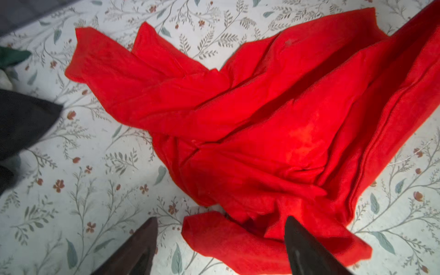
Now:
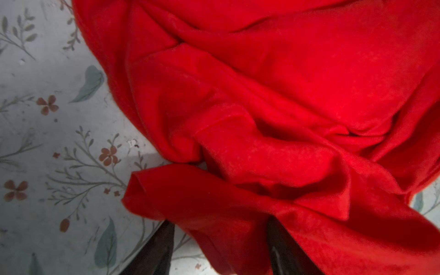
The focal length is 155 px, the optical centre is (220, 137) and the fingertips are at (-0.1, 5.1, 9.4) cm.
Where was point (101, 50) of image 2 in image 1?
[166, 159]
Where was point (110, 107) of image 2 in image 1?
[171, 184]
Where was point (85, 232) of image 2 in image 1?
[165, 253]
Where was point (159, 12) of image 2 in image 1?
[188, 140]
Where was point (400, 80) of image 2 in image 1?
[318, 135]
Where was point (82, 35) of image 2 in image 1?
[156, 153]
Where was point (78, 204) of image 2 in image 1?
[161, 237]
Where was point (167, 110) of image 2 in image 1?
[197, 181]
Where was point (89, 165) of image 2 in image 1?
[164, 215]
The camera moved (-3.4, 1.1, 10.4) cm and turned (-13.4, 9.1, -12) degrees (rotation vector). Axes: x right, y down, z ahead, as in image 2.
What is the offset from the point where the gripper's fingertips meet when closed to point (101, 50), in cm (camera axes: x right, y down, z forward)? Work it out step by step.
Match in image 1: (166, 159)
Lens distortion: small, but non-square pixels can throw off triangulation
Depth by eye ~ 9.8 cm
Right of the camera ~ -7.6 cm
Down from the camera ~ -5.2 cm
From the fingertips = (right, down, depth) - fingertips = (-7.6, -5.2, 9.8) - (-0.1, 5.1, 9.4) = (-7.5, -10.3, 0.4) cm
Would the fingertips close on that exact spot? no
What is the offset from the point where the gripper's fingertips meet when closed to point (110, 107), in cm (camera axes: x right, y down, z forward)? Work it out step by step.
Match in image 1: (171, 184)
Lens distortion: small
Without the rotation = (171, 184) rotated by (13.4, -9.1, 12) degrees = (139, 134)
Shift in x = 139 - 110 = 29 px
Pixels from centre = 139 - 220 = -81 px
Depth = (focal length * move right - pixels from centre * move ahead) / shift = (155 * (-3.4) - (-81) * 10.4) / 29 = (-527 - (-842.4)) / 29 = 315.4 / 29 = 10.9 cm
Right of the camera = (x - centre x) * depth / focal length = (110 - 220) * 10.9 / 155 = -7.7 cm
Down from the camera = (y - centre y) * depth / focal length = (107 - 137) * 10.9 / 155 = -2.1 cm
From the fingertips = (right, down, depth) - fingertips = (-7.7, -2.1, 10.9) - (-0.1, 5.1, 9.4) = (-7.6, -7.2, 1.5) cm
Would the fingertips close on that exact spot? no
